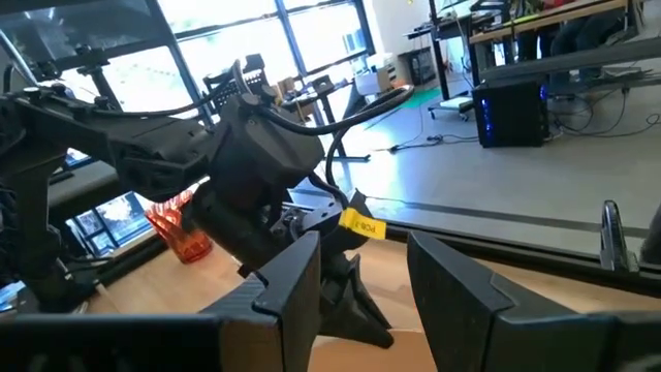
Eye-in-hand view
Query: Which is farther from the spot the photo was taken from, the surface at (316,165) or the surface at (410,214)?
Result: surface at (410,214)
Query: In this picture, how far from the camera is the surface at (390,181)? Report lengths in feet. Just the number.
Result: 9.5
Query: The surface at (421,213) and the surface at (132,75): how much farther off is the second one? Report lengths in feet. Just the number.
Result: 3.0
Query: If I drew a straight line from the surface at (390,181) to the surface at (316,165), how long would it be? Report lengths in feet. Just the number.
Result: 8.8
